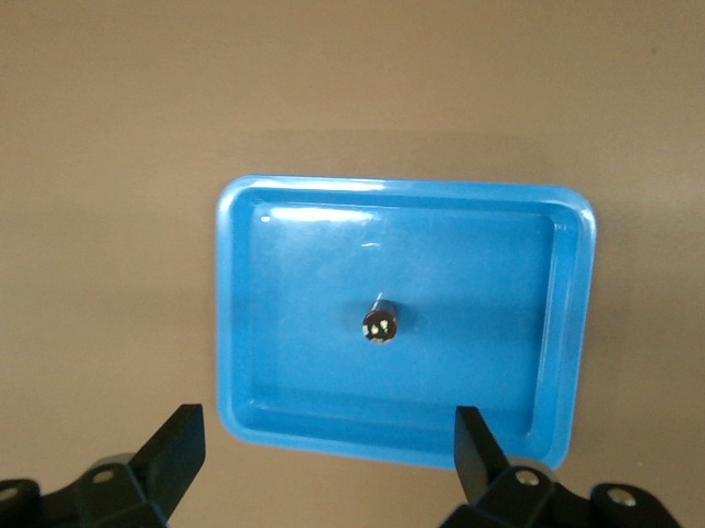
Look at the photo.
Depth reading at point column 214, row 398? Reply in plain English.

Roughly 17.7 in from the viewpoint.

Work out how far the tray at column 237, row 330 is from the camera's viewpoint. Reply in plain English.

I'd say 16.6 in.

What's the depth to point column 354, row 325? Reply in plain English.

Estimated at 16.5 in.

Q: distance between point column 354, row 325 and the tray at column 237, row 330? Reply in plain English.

~4.5 in

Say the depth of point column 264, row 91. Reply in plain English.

I'd say 15.7 in.

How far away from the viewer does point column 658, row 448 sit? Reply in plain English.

Somewhere near 15.5 in.

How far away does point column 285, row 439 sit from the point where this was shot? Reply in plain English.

Depth: 16.4 in.

